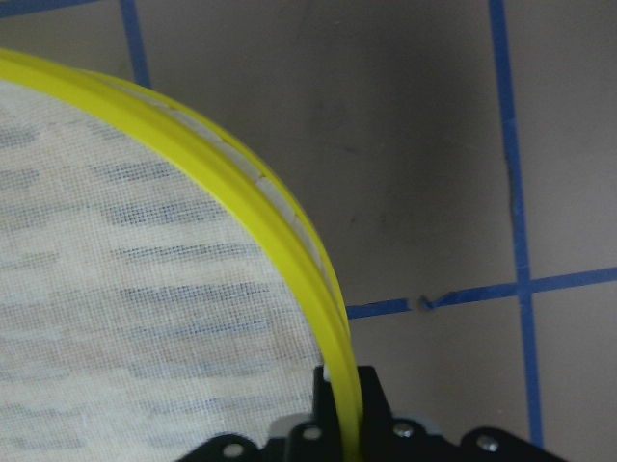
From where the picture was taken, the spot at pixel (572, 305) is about 32.1 cm away.
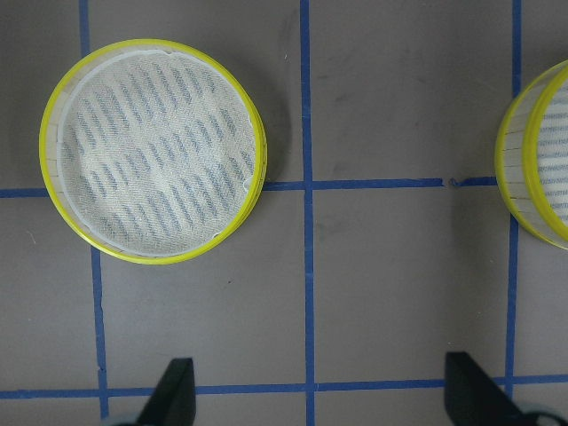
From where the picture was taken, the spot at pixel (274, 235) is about 47.1 cm away.
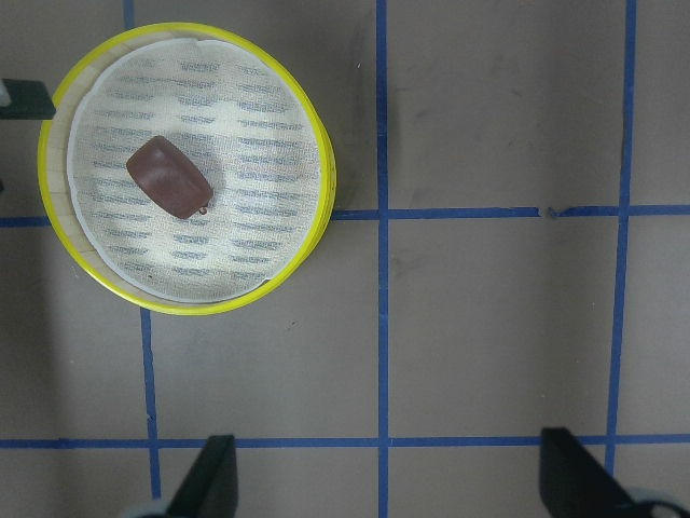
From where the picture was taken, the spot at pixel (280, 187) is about 40.7 cm away.
